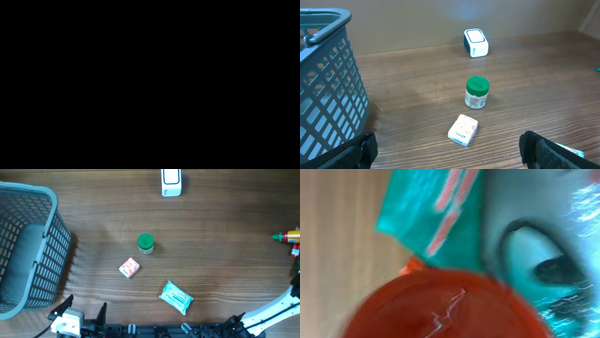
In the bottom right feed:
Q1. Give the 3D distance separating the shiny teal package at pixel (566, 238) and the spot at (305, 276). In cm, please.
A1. 29.5 centimetres.

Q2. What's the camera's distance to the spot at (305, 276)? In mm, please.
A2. 256 millimetres.

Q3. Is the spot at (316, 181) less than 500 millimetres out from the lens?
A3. Yes.

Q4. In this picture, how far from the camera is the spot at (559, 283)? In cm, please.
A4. 12.1 centimetres.

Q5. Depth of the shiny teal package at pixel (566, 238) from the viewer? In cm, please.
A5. 11.7 centimetres.

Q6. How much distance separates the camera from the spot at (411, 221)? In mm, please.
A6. 155 millimetres.

